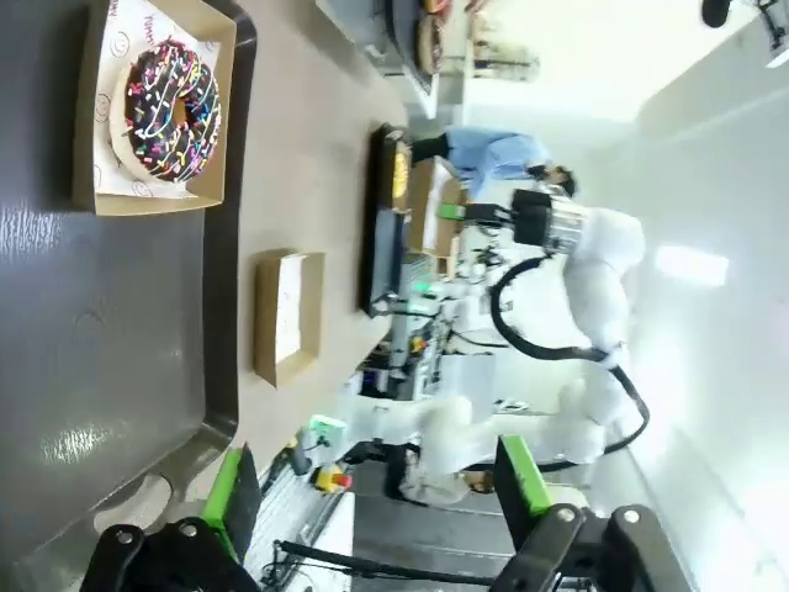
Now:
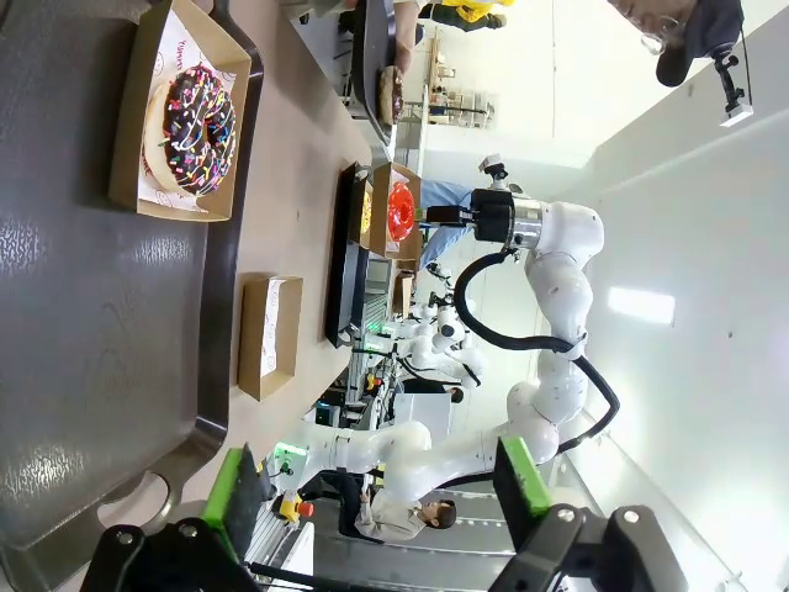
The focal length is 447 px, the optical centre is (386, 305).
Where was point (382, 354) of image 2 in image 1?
[428, 316]
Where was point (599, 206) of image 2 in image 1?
[648, 163]
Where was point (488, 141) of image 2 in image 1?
[534, 94]
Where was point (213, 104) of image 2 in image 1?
[186, 80]
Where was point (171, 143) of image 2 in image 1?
[135, 132]
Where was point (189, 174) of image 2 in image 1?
[160, 162]
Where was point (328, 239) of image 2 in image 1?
[357, 206]
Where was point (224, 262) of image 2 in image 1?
[224, 246]
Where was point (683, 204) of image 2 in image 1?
[733, 163]
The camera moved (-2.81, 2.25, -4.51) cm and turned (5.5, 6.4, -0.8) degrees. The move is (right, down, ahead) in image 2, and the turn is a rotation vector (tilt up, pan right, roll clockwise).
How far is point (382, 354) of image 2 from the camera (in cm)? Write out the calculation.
Match in image 1: (428, 316)
Lens distortion: small
Without the rotation = (428, 316) rotated by (-5.5, -6.4, 0.8) degrees = (378, 359)
Parallax in y = 359 − 354 = 5 px, too small to triangulate
Depth ≈ 289.5 cm
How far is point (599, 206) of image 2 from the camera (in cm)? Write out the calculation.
Match in image 1: (648, 163)
Lens distortion: too large to triangulate
Depth ≈ 376.2 cm
